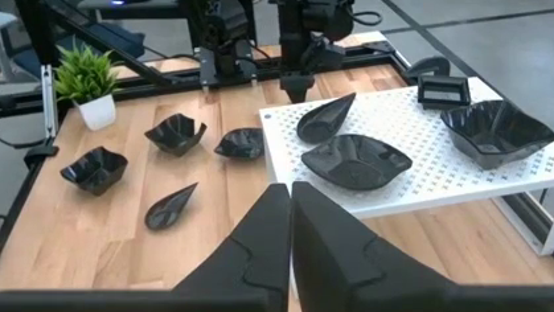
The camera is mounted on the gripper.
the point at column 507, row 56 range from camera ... 2.677 m
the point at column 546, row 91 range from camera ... 2.333 m
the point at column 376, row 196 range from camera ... 0.450 m
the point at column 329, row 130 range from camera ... 0.522 m
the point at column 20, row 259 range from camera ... 0.579 m
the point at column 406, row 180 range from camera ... 0.467 m
